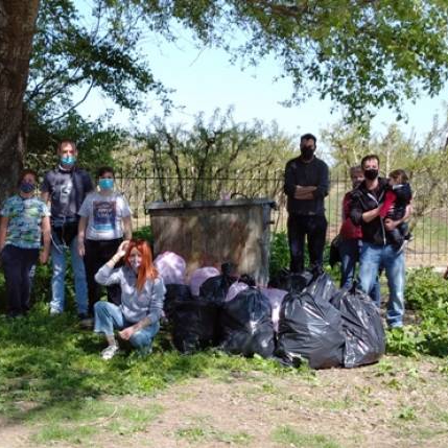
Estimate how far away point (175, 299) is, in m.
8.04
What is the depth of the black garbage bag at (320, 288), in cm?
727.3
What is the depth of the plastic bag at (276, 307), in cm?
729.1
